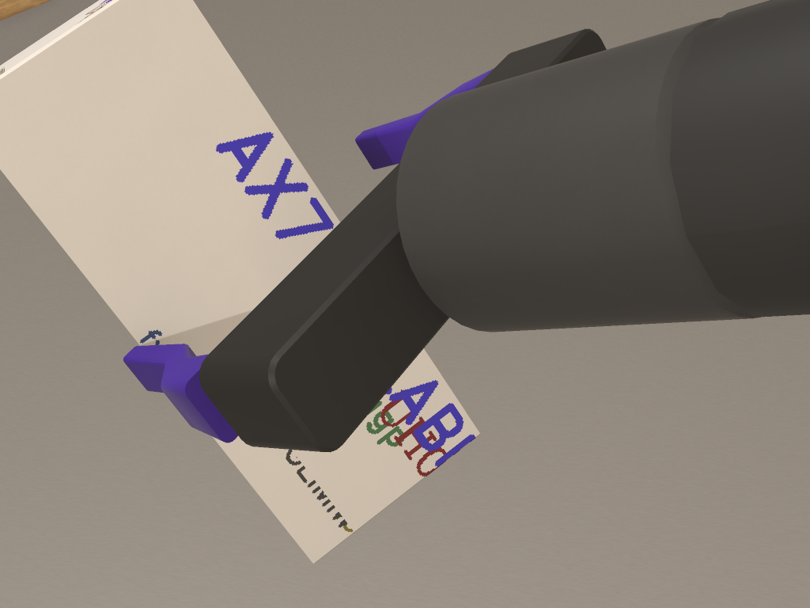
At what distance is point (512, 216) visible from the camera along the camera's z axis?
0.214 metres

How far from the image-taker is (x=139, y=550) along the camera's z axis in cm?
144.4

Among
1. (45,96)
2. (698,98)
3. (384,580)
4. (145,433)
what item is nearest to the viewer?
(698,98)

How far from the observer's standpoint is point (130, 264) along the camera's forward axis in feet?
0.964

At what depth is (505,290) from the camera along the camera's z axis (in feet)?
0.744

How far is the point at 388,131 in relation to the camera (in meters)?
0.343

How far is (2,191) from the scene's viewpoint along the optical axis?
2.180 metres

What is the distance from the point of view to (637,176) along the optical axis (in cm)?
19.0

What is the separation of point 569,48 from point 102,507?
53.15 inches

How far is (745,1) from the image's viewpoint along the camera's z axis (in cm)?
288.8

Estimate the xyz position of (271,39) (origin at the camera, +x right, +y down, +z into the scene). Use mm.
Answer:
(-338, -670, 2742)

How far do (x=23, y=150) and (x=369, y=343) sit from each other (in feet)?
0.363

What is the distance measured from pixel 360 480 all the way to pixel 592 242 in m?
0.154

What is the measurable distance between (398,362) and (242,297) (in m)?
0.081

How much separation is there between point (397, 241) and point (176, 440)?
4.666 feet

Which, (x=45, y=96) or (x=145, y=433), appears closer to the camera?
(x=45, y=96)

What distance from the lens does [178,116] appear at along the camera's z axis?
0.949 ft

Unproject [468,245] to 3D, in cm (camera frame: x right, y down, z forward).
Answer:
(1.3, -1.2, 22.6)

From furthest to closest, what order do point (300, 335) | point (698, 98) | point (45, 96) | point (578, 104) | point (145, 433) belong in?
point (145, 433)
point (45, 96)
point (300, 335)
point (578, 104)
point (698, 98)

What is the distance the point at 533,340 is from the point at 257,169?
4.933ft

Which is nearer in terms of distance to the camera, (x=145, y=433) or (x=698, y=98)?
(x=698, y=98)

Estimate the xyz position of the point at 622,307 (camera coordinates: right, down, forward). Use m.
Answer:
(0.043, 0.001, 0.212)

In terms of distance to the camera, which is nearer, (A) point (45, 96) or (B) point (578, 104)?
(B) point (578, 104)
